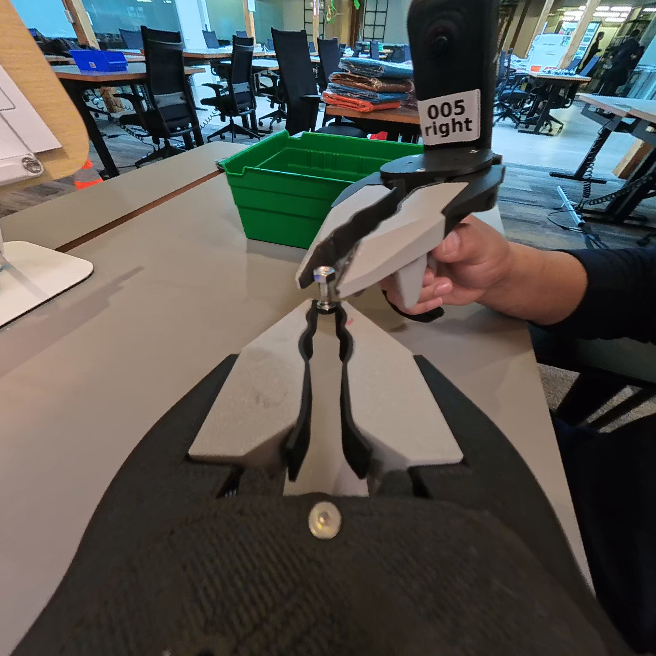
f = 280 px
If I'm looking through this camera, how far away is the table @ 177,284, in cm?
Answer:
33.2 centimetres
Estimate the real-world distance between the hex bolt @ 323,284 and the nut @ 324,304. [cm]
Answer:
1.0 centimetres
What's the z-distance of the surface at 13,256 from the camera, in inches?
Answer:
13.8 inches
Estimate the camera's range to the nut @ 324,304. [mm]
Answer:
131 millimetres
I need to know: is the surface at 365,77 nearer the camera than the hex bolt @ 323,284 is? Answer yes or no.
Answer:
no
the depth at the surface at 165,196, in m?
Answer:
0.512 metres
